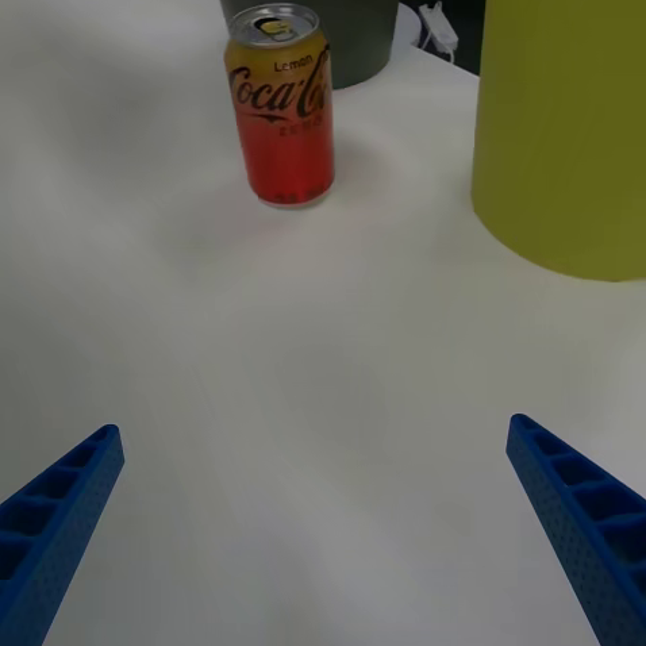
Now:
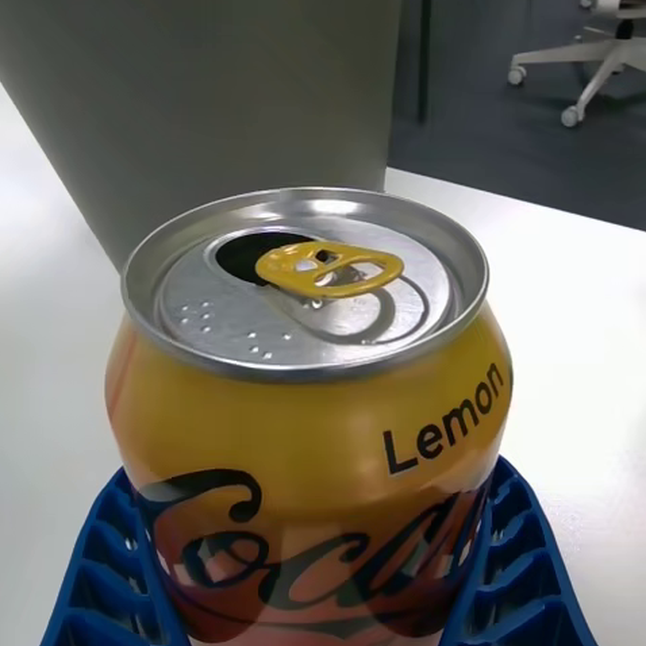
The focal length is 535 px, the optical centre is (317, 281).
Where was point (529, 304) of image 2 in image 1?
[447, 112]
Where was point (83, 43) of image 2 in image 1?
out of view
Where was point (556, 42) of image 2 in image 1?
out of view
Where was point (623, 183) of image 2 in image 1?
out of view
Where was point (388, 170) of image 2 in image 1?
[411, 34]
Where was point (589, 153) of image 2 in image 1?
out of view
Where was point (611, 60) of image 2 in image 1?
out of view
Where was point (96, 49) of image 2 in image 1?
out of view
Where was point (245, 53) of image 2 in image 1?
out of view
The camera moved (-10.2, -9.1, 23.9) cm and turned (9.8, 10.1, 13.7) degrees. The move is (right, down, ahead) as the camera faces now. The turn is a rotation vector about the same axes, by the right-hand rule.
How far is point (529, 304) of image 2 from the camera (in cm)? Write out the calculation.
Same point in image 1: (447, 112)
Lens distortion: small
With the camera's turn undone = (447, 112) rotated by (-9.8, -10.1, -13.7) degrees = (318, 197)
Disparity in x = 318 - 529 = -211 px
Pixels from centre = 318 - 317 = 1 px
Depth = (focal length * move right - pixels from centre * move ahead) / disparity = (535 * (-10.2) - 1 * 23.9) / (-211) = (-5457 - 23.9) / (-211) = -5480.9 / (-211) = 26.0 cm
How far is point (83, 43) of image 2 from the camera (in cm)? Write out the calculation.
Same point in image 1: out of view, so can't triangulate
Depth by eye ≈ 17.6 cm
